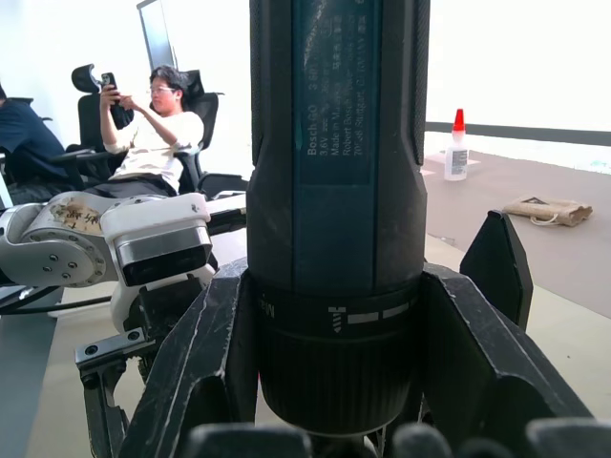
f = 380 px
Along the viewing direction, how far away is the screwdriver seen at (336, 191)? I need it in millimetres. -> 68 millimetres.
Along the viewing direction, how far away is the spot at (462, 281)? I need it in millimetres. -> 74 millimetres.
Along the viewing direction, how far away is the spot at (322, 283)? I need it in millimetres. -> 70 millimetres.
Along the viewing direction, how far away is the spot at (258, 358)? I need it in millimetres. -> 83 millimetres.
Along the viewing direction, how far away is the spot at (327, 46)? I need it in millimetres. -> 65 millimetres.
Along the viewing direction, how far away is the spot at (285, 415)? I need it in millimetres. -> 83 millimetres.
